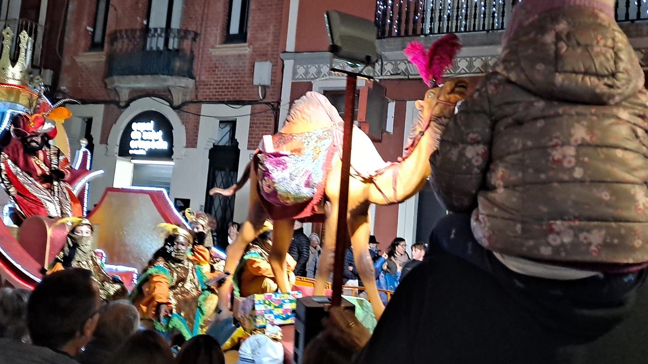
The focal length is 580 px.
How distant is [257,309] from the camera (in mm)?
4320

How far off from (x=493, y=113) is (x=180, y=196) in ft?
35.4

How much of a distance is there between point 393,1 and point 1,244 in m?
7.32

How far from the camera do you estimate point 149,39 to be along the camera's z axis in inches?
492

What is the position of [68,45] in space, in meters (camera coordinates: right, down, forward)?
(-5.96, -3.18, 13.54)

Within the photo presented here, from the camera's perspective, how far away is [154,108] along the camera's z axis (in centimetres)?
1237

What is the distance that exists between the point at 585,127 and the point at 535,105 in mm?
122

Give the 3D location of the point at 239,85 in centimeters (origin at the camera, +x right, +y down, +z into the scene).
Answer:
(-170, -194, 1159)

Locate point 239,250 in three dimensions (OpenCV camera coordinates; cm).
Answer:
(-73, 59, 502)

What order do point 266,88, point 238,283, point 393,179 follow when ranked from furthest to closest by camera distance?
point 266,88
point 238,283
point 393,179

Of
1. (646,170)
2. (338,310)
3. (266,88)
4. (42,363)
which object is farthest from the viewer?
(266,88)

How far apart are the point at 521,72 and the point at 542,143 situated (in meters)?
0.18

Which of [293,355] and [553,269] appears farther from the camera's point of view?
[293,355]

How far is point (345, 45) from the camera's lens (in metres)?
3.21

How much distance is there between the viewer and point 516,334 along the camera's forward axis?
1370mm

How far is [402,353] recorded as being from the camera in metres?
1.48

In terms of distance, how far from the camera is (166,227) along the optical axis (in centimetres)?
496

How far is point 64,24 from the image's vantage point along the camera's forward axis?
13.6 m

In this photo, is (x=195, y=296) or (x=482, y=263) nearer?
(x=482, y=263)

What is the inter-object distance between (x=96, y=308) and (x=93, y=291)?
2.6 inches

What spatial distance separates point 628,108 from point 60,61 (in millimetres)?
14342

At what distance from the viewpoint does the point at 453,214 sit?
1551 millimetres

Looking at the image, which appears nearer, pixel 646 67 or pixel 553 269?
pixel 553 269
